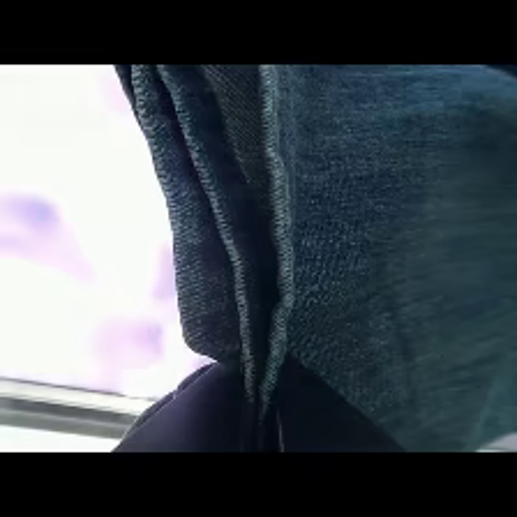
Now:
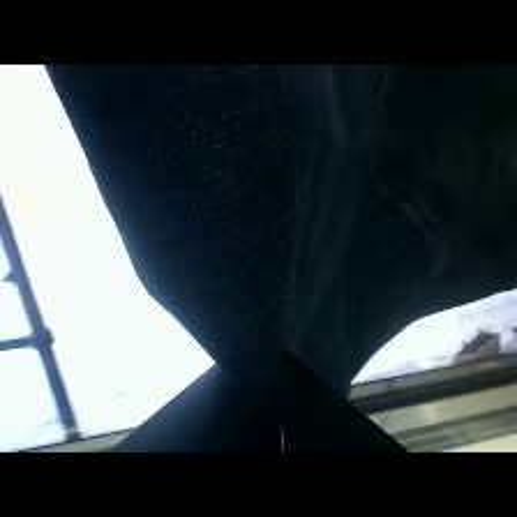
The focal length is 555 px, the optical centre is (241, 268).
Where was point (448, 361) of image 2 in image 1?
out of view
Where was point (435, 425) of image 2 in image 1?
out of view
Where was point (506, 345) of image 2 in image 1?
out of view
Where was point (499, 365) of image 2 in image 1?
out of view
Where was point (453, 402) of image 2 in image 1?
out of view
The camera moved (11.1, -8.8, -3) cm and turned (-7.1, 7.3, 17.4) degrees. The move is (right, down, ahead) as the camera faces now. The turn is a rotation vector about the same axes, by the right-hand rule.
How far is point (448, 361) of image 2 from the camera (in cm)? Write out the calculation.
In image 1: out of view, so can't triangulate
Estimated depth: about 53.1 cm
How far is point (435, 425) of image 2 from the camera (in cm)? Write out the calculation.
In image 1: out of view, so can't triangulate
Estimated depth: about 54.7 cm
